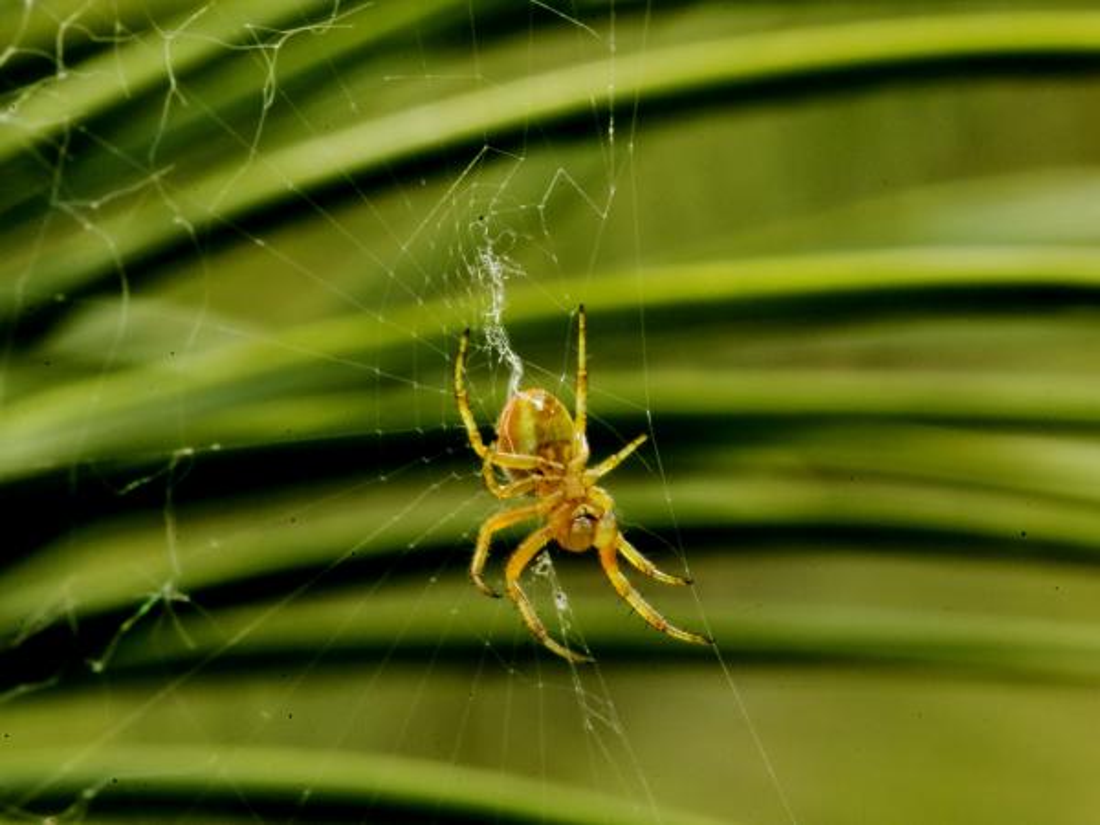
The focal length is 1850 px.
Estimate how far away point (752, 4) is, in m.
0.06
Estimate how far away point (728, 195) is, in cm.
8.2
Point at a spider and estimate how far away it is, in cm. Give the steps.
Position in the image: (558, 495)
Opposite edges: (466, 330), (591, 660)
Size in the image = √((591 - 466)² + (660 - 330)²) = 353 px
True size ≈ 1.4 cm
Distance = focal length · true size / size in the image = 1850 · 1.4 / 353 = 7.3 cm
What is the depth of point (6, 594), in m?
0.05
